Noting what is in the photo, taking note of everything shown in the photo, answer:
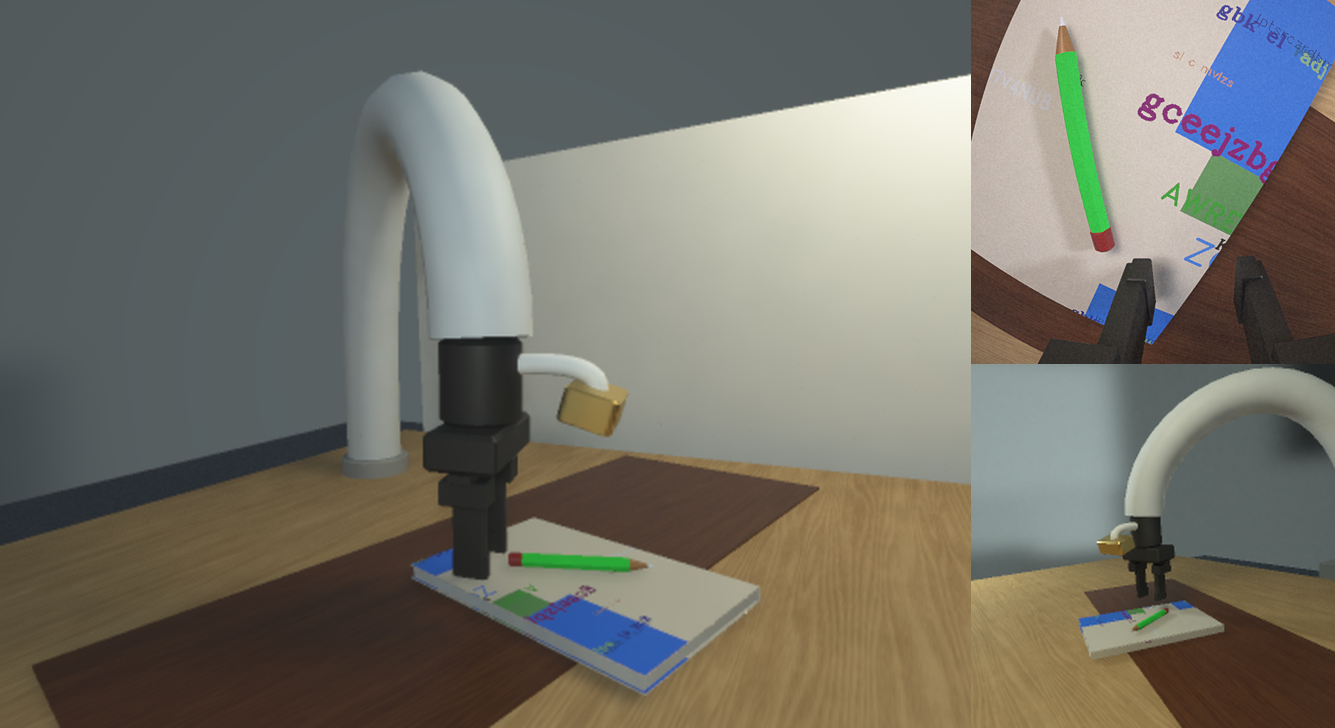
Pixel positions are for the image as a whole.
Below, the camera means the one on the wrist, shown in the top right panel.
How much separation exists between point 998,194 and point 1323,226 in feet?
0.59

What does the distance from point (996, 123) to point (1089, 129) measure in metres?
0.05

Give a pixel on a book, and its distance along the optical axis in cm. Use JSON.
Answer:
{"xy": [1152, 134], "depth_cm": 12.1}

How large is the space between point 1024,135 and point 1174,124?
7.3 cm

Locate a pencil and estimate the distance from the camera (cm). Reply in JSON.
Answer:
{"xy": [1081, 141], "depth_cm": 11.6}

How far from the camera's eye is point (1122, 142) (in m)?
0.12

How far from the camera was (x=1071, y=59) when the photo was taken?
108mm

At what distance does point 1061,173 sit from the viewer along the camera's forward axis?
5.20 inches

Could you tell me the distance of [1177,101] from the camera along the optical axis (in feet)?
0.38

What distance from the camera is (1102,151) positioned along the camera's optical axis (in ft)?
0.41

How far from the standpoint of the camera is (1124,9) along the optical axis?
106 millimetres

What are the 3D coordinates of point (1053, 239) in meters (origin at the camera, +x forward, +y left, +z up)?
(0.144, 0.054, -0.030)

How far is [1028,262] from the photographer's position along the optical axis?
153 mm

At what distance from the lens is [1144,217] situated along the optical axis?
133 millimetres

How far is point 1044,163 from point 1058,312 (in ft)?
0.36

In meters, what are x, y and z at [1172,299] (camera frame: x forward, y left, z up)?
(0.146, -0.010, -0.065)
